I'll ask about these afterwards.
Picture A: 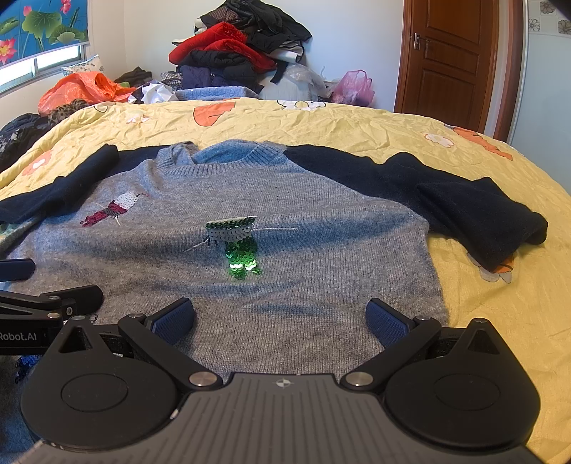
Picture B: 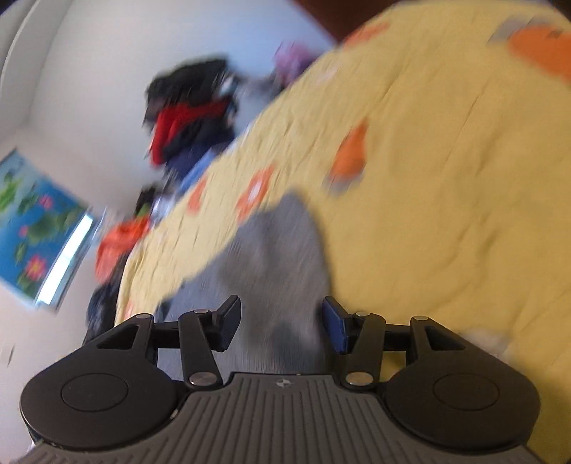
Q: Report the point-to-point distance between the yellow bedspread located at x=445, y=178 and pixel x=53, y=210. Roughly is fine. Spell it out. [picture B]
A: two hundred ninety-eight centimetres
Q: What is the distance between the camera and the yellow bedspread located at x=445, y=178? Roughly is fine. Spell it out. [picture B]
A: sixteen centimetres
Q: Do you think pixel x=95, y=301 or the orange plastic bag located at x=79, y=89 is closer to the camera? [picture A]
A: pixel x=95, y=301
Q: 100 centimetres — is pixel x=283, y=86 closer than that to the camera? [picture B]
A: no
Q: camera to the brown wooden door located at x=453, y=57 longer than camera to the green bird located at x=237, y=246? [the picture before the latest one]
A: yes
